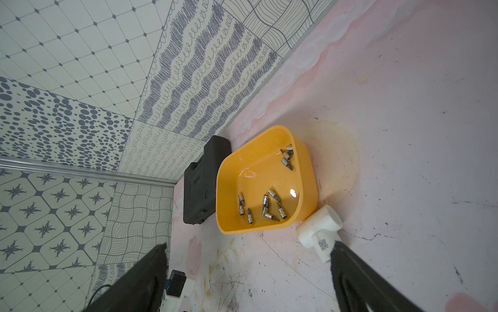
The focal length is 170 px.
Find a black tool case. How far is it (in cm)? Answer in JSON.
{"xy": [201, 172], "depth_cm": 53.1}
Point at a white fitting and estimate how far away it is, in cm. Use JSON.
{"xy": [317, 230], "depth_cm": 24.7}
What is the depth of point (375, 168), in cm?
23.9
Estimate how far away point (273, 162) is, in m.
0.39
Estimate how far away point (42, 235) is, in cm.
59.1
